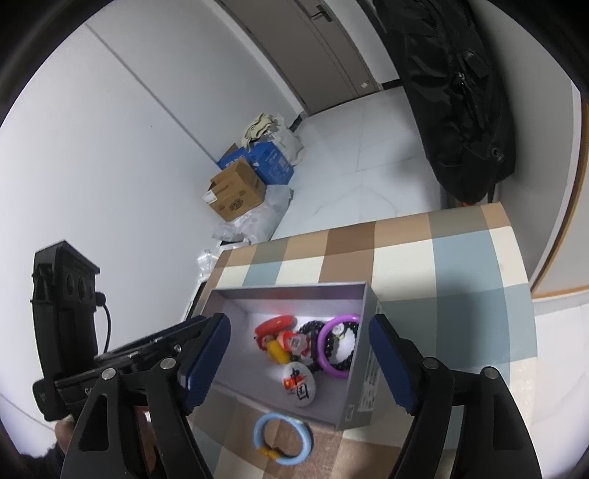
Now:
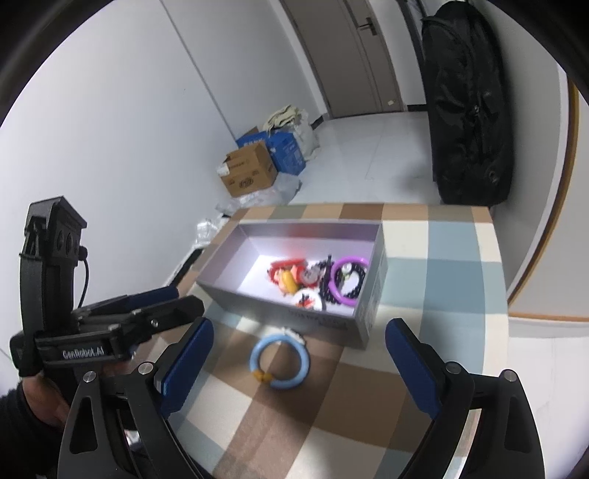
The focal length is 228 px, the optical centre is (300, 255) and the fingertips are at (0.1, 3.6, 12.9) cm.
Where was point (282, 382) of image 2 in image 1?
[288, 459]
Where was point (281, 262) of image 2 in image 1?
[266, 330]
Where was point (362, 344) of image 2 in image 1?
[362, 422]
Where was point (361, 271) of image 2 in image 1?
[357, 329]
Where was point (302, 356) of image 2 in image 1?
[303, 435]
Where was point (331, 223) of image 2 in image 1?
[309, 285]
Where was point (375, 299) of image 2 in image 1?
[372, 377]
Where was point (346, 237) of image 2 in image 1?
[331, 297]
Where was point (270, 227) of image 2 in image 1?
[247, 291]
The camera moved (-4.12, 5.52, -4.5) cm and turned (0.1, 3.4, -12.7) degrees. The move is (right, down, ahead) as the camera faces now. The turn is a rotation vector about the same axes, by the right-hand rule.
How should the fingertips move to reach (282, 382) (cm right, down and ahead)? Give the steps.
Same point in image 1: (288, 459)
Lens distortion: too large to triangulate
Depth ≈ 17.7 cm
Right of the camera ≈ -1.6 cm
Down from the camera ≈ 11.1 cm
Offset = (right, down, depth) - fingertips = (-1.6, 11.1, 17.7) - (0.1, 3.6, 12.9) = (-1.7, 7.5, 4.8) cm
Between the fingers? no
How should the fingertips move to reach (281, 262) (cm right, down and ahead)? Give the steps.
Same point in image 1: (266, 330)
Lens distortion: small
With the camera's turn undone = (266, 330) rotated by (-0.1, -3.4, 12.7) degrees = (236, 320)
Shift in y = 320 - 262 = 58 px
Pixels from centre = 320 - 255 = 65 px
Depth = (focal length × move down - pixels from centre × move ahead) / shift = (228 × 5.52 - 65 × (-4.5)) / 58 = (1258.56 - (-292.5)) / 58 = 1551.06 / 58 = 26.7 cm
Right of the camera = (x - centre x) × depth / focal length = (281 - 300) × 26.7 / 228 = -2.2 cm
Down from the camera = (y - centre y) × depth / focal length = (262 - 255) × 26.7 / 228 = 0.8 cm
Offset = (right, down, depth) - fingertips = (-2.2, 0.8, 26.7) - (0.1, 3.6, 12.9) = (-2.3, -2.8, 13.8) cm
Between the fingers? no
